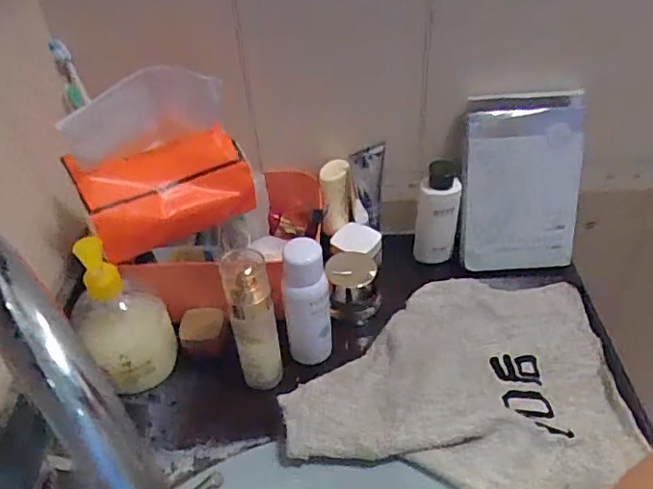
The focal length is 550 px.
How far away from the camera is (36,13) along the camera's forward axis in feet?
1.79

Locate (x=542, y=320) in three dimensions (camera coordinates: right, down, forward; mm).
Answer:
(231, 81, 589)

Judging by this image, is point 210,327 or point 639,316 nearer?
point 210,327

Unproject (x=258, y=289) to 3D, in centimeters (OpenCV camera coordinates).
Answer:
(-5.8, 3.8, 47.0)

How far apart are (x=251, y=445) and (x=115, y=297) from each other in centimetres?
18.7

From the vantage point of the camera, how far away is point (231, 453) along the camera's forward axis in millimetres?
499

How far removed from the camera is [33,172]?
1.769 feet

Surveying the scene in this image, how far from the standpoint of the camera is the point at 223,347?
0.57m

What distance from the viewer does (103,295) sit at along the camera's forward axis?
0.50m

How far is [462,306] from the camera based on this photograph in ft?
1.96

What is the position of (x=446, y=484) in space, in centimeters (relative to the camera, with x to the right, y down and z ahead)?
(9.8, 19.6, 44.8)

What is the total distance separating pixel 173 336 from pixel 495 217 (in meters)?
0.38

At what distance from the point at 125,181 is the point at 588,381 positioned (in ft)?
1.56

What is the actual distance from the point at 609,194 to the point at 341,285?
1.169ft

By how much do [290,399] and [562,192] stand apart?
0.38m

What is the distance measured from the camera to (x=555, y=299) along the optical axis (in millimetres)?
610

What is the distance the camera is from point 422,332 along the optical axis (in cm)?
56.5

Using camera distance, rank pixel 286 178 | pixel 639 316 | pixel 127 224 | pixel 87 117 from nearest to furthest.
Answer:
pixel 87 117 → pixel 127 224 → pixel 286 178 → pixel 639 316

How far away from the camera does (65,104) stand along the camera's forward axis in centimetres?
57.4

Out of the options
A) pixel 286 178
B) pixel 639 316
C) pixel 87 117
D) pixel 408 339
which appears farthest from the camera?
pixel 639 316

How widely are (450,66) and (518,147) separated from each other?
121 millimetres

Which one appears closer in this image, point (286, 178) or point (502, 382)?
point (502, 382)

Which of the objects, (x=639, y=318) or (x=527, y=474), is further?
(x=639, y=318)
